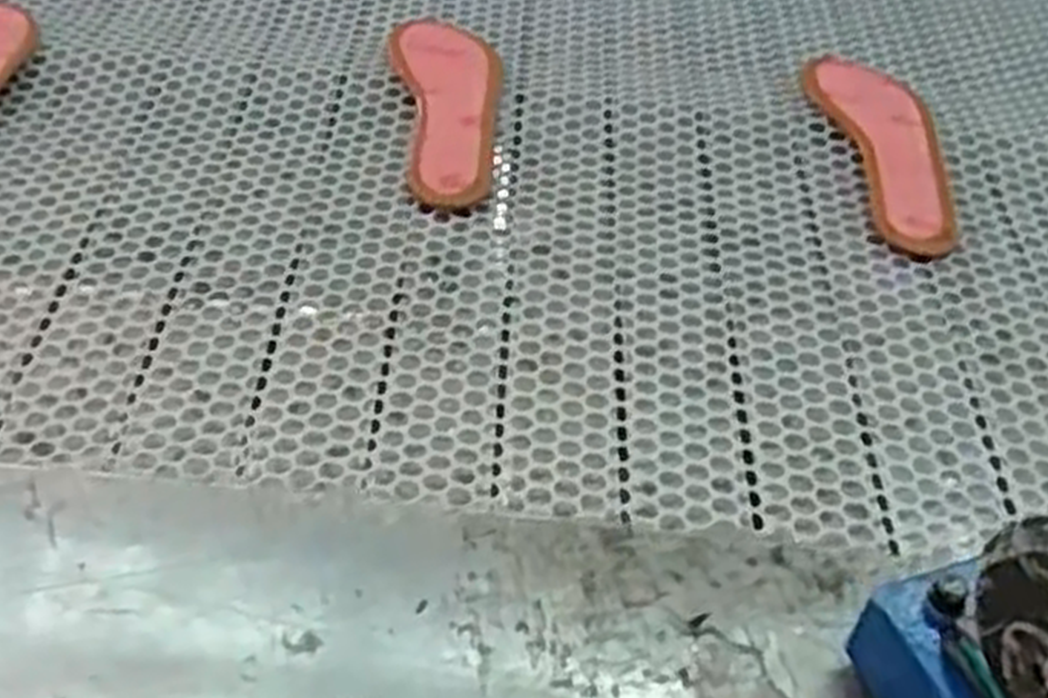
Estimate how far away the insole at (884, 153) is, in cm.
81.8
